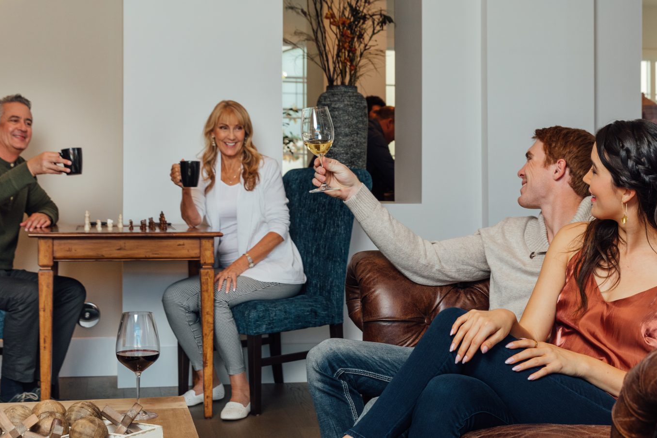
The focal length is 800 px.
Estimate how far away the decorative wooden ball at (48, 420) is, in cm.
147.2
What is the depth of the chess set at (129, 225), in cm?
306.6
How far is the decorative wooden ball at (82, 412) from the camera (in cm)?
155.1
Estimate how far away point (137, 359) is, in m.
1.598
